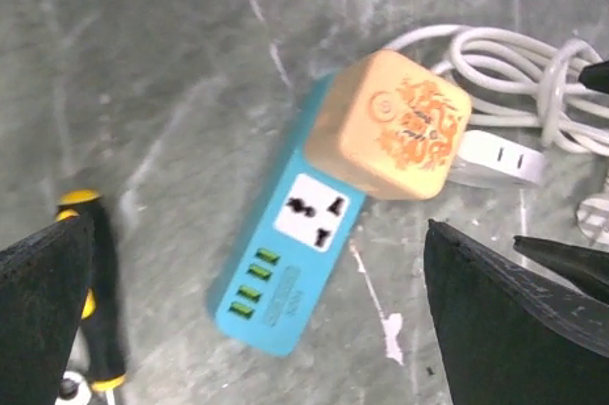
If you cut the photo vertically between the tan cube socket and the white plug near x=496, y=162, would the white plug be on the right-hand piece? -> Yes
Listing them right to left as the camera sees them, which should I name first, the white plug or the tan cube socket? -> The white plug
